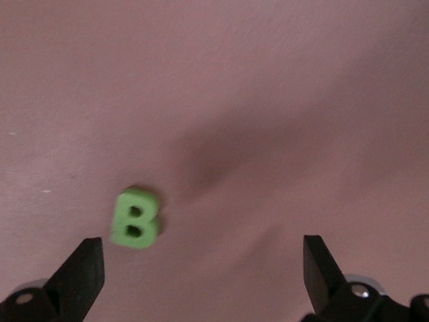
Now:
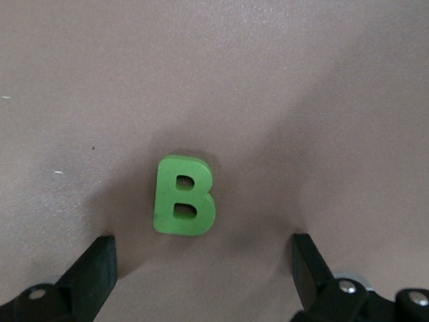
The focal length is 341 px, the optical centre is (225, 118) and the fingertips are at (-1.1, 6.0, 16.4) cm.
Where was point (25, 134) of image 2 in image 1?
[24, 161]
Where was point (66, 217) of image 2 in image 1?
[49, 224]
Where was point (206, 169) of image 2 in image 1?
[152, 203]
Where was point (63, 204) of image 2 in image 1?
[48, 215]
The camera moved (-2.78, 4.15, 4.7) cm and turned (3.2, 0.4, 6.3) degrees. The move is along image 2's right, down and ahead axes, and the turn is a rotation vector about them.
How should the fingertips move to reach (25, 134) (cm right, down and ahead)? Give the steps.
Match in image 1: (24, 161)
Lens distortion: small
Corrected for the turn = (24, 161) rotated by (-3.2, -0.4, -6.3) degrees = (26, 203)
Disparity in y = 203 - 134 = 69 px
Pixels from centre = 203 - 118 = 85 px
Depth = (focal length × move down - pixels from centre × move ahead) / disparity = (341 × 4.15 - 85 × 4.7) / 69 = (1415.15 - 399.5) / 69 = 1015.65 / 69 = 14.7 cm
Right of the camera = (x - centre x) × depth / focal length = (25 - 225) × 14.7 / 341 = -8.6 cm
Down from the camera = (y - centre y) × depth / focal length = (134 - 118) × 14.7 / 341 = 0.7 cm
Offset = (right, down, depth) - fingertips = (-8.6, 0.7, 14.7) - (-1.1, 6.0, 16.4) = (-7.5, -5.3, -1.7) cm
Between the fingers? no
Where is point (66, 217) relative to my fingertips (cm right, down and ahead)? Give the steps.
Match in image 1: (49, 224)
Lens distortion: small
Corrected for the turn = (49, 224) rotated by (-3.2, -0.4, -6.3) degrees = (56, 265)
Disparity in y = 265 - 217 = 48 px
Pixels from centre = 265 - 118 = 147 px
Depth = (focal length × move down - pixels from centre × move ahead) / disparity = (341 × 4.15 - 147 × 4.7) / 48 = (1415.15 - 690.9) / 48 = 724.25 / 48 = 15.1 cm
Right of the camera = (x - centre x) × depth / focal length = (66 - 225) × 15.1 / 341 = -7.0 cm
Down from the camera = (y - centre y) × depth / focal length = (217 - 118) × 15.1 / 341 = 4.4 cm
Offset = (right, down, depth) - fingertips = (-7.0, 4.4, 15.1) - (-1.1, 6.0, 16.4) = (-5.9, -1.6, -1.3) cm
Between the fingers? no
